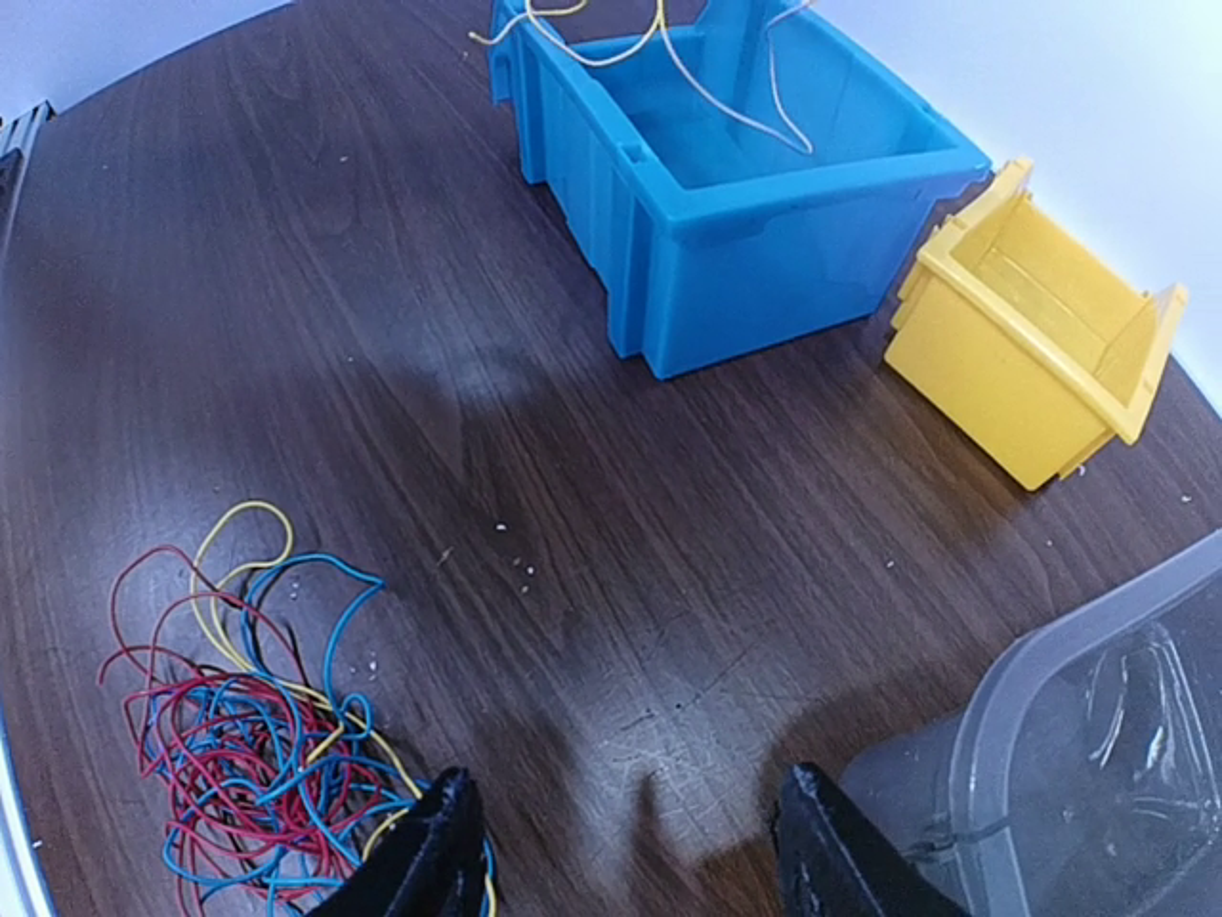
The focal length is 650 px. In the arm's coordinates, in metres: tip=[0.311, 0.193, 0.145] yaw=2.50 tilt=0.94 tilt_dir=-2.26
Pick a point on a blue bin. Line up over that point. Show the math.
Blue bin: pixel (697, 230)
Where the gripper would land: (607, 798)
Gap right in the image ≈ 0.025 m
Gap up in the image ≈ 0.159 m
Image right, in the arm's axes = (cos(yaw), sin(yaw)) = (cos(2.50), sin(2.50)) = (-0.801, 0.598)
Image up, in the arm's axes = (-sin(yaw), cos(yaw)) = (-0.598, -0.801)
Move = gap right × image right + gap up × image up = 0.025 × (-0.801, 0.598) + 0.159 × (-0.598, -0.801) = (-0.115, -0.112) m
Target = tip + move = (0.311, 0.193) + (-0.115, -0.112) = (0.196, 0.081) m
Length of the move = √((-0.115)² + (-0.112)²) = 0.161 m
Lined up to begin with (within 0.02 m)? 0.161 ≥ 0.02, so no
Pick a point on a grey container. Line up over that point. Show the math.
Grey container: pixel (1062, 797)
Where the gripper would land: (607, 798)
Gap right in the image ≈ 0.192 m
Gap up in the image ≈ -0.025 m
Image right, in the arm's axes = (cos(yaw), sin(yaw)) = (cos(2.50), sin(2.50)) = (-0.801, 0.598)
Image up, in the arm's axes = (-sin(yaw), cos(yaw)) = (-0.598, -0.801)
Move = gap right × image right + gap up × image up = 0.192 × (-0.801, 0.598) + (-0.025) × (-0.598, -0.801) = (-0.139, 0.135) m
Target = tip + move = (0.311, 0.193) + (-0.139, 0.135) = (0.172, 0.328) m
Length of the move = √((-0.139)² + 0.135²) = 0.194 m
Lined up to begin with (within 0.02 m)? 0.194 ≥ 0.02, so no
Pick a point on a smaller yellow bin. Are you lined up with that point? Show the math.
Smaller yellow bin: pixel (1024, 339)
Where the gripper would land: (607, 798)
Gap right in the image ≈ 0.163 m
Gap up in the image ≈ 0.149 m
Image right, in the arm's axes = (cos(yaw), sin(yaw)) = (cos(2.50), sin(2.50)) = (-0.801, 0.598)
Image up, in the arm's axes = (-sin(yaw), cos(yaw)) = (-0.598, -0.801)
Move = gap right × image right + gap up × image up = 0.163 × (-0.801, 0.598) + 0.149 × (-0.598, -0.801) = (-0.220, -0.022) m
Target = tip + move = (0.311, 0.193) + (-0.220, -0.022) = (0.091, 0.171) m
Length of the move = √((-0.220)² + (-0.022)²) = 0.221 m
Lined up (within 0.02 m)? 0.221 ≥ 0.02, so no
